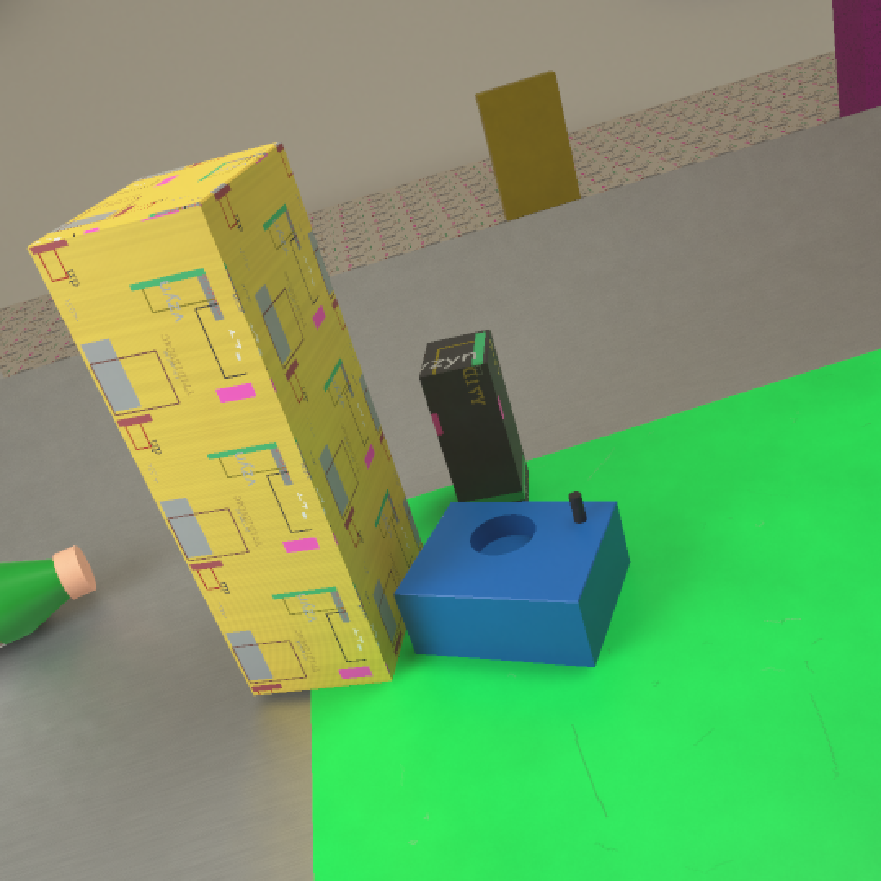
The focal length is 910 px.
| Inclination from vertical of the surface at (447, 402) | 0° |
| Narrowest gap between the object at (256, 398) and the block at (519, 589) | 0.3 inches |
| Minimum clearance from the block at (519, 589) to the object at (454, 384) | 1.2 inches |
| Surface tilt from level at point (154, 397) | 90° |
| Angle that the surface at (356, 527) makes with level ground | 90° |
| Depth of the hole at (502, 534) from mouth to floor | 0.5 inches |
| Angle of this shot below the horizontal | 27° |
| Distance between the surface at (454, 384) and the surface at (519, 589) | 5.0 inches |
